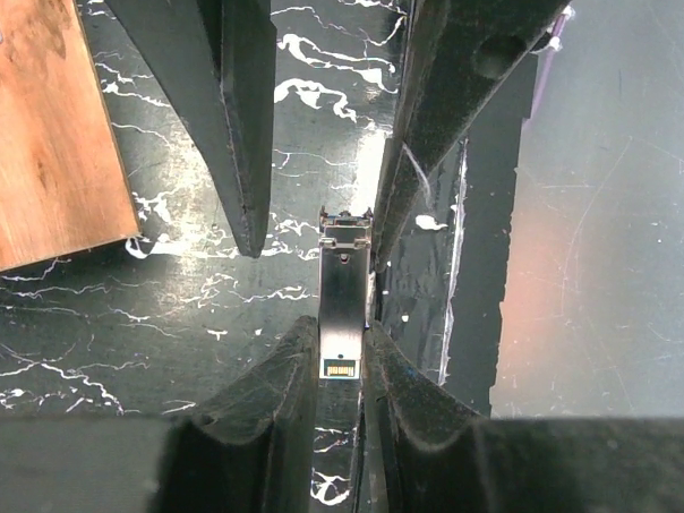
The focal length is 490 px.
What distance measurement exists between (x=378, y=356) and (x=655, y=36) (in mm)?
563

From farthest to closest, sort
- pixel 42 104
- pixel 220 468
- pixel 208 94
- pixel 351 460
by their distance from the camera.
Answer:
pixel 351 460, pixel 42 104, pixel 208 94, pixel 220 468

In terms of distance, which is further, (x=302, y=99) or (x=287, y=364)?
(x=302, y=99)

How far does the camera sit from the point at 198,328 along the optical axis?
41.7 centimetres

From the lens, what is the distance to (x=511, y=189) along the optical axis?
1.540 ft

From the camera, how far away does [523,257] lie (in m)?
0.470

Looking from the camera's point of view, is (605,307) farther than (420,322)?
Yes

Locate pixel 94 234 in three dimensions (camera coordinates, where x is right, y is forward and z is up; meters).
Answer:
(-0.198, 0.393, 0.017)

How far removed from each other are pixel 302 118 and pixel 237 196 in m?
0.333

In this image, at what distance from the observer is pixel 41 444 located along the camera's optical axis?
0.106ft

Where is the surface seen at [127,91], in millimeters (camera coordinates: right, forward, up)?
(-180, 413, 139)

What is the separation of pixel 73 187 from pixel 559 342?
45.8 centimetres

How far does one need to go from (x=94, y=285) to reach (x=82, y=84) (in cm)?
16.3

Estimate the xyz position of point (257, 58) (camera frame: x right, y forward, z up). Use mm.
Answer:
(-19, 114, 46)

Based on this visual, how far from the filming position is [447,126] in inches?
3.98

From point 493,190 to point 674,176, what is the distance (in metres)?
0.206

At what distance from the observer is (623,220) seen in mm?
490

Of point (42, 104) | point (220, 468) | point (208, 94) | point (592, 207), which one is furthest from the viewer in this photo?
point (592, 207)

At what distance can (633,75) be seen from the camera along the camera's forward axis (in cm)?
49.6

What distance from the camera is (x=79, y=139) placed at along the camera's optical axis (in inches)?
15.49

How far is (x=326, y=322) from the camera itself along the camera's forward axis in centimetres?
14.2

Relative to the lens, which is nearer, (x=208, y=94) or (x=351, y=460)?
(x=208, y=94)

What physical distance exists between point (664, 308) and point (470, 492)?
0.567 meters
